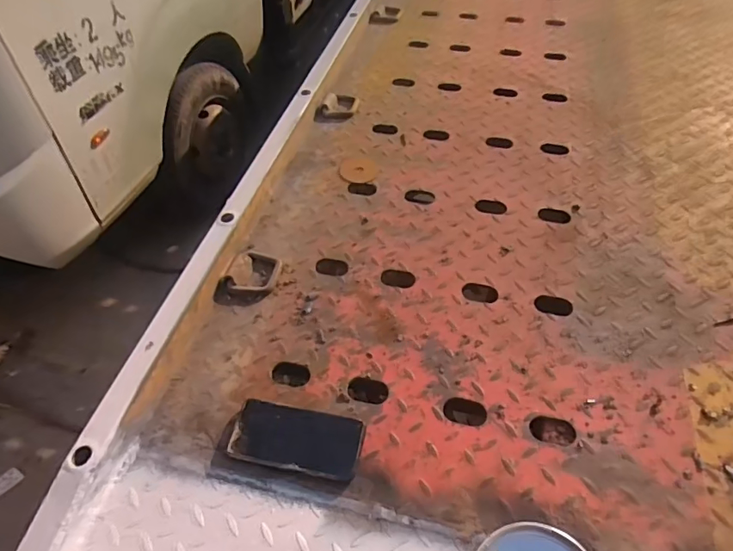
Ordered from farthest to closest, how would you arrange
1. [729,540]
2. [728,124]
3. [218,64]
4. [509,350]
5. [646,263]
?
[218,64]
[728,124]
[646,263]
[509,350]
[729,540]

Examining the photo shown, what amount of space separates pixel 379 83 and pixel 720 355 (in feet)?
2.918

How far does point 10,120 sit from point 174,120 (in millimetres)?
651

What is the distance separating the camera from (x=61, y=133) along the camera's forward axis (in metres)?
1.381

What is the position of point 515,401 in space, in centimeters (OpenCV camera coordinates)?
(19.5, 16.5, 63.5)

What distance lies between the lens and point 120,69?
153.0 cm

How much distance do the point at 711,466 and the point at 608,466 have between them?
12.0 cm

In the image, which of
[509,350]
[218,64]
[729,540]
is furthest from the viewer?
[218,64]

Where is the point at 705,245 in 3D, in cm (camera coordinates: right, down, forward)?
(56.1, -4.9, 80.5)

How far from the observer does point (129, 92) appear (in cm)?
159.1

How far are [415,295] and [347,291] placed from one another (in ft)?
0.351

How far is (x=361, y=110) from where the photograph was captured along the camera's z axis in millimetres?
1081

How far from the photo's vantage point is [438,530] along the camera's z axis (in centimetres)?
54.0

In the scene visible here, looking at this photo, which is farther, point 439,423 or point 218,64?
point 218,64

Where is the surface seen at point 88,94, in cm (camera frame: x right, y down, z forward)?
(-82.2, -53.5, 143.5)

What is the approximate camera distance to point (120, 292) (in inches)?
81.20

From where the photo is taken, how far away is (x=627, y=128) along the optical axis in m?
1.029

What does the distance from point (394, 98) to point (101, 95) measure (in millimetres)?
958

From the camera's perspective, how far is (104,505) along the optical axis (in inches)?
22.40

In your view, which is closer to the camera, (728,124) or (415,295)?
(415,295)

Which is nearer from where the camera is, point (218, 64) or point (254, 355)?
point (254, 355)

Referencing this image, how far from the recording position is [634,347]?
2.239ft

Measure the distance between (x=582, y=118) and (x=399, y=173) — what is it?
0.451 m
